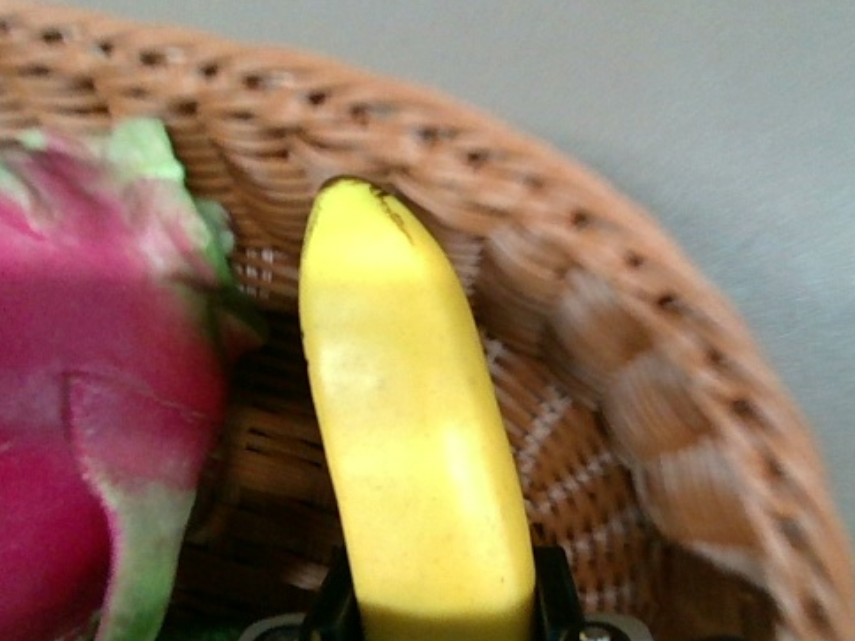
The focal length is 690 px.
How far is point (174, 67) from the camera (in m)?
0.14
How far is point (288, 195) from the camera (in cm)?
15.1
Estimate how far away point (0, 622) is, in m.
0.12
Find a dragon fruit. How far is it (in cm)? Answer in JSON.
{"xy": [92, 322], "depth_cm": 13.2}
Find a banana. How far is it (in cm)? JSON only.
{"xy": [414, 435], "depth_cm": 12.8}
